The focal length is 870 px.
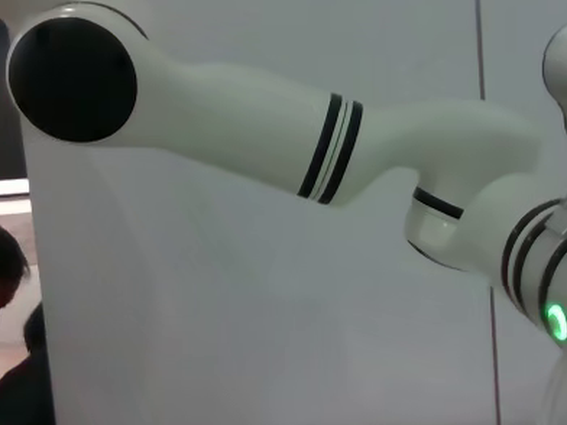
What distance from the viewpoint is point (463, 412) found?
2.423 ft

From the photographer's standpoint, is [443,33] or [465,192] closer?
[465,192]

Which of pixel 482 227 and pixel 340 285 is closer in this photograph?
pixel 482 227

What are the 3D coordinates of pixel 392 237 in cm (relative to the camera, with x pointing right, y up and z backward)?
(8.9, -2.1, -71.3)

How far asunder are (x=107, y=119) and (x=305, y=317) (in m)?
0.37

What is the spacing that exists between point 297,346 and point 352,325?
0.159ft

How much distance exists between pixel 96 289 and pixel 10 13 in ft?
1.10

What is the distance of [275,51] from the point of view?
0.69 m

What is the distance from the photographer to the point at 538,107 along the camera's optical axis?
0.69 m

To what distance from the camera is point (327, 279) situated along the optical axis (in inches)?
28.43

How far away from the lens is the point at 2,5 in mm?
435

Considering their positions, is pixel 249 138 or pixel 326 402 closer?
pixel 249 138

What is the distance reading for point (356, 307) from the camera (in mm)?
725

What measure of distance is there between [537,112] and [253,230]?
24.9 centimetres

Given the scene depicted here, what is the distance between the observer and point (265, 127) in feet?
1.35

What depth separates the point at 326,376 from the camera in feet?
2.42

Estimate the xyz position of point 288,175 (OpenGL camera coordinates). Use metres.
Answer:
(0.002, 0.018, -0.424)

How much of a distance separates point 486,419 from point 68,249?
0.37m

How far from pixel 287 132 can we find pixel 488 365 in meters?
0.40

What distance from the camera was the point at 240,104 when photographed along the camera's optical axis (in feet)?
1.34

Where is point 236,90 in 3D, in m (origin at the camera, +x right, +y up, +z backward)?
(-0.022, 0.057, -0.410)
